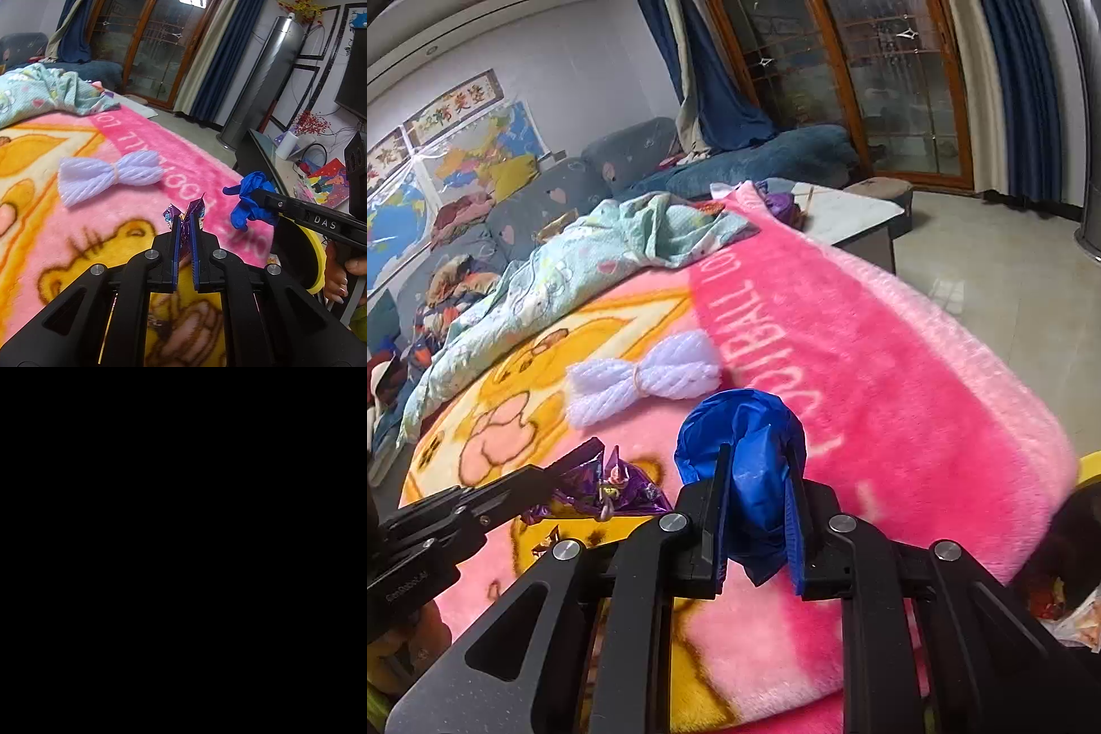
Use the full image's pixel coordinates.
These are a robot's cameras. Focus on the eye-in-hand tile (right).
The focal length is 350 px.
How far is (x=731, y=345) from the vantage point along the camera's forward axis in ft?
1.024

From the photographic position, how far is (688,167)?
6.466ft

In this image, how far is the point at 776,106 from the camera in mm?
2142

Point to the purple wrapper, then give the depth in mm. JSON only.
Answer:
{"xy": [602, 486], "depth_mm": 161}

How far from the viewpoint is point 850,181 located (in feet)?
6.690

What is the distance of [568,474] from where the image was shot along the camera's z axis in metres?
0.155

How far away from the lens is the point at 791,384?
255 millimetres

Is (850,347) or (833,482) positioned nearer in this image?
(833,482)

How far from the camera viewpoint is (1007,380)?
179 millimetres

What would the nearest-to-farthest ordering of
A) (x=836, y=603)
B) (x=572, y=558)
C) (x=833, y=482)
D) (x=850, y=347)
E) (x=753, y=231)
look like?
(x=572, y=558)
(x=836, y=603)
(x=833, y=482)
(x=850, y=347)
(x=753, y=231)

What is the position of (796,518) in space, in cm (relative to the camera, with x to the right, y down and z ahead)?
(1.6, 3.8, 8.1)

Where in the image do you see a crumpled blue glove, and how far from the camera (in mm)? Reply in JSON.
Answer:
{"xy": [740, 429], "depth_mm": 121}

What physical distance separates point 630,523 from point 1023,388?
281 millimetres

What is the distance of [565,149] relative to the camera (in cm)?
228.8

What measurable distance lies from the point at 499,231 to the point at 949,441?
2.739 metres

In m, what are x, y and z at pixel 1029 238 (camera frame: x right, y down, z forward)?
(1.392, -0.626, 1.113)

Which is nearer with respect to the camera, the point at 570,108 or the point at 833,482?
the point at 833,482

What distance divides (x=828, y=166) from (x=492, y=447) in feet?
6.906

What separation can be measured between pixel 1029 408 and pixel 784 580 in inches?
7.19

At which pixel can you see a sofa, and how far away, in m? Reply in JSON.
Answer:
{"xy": [625, 163], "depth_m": 2.398}
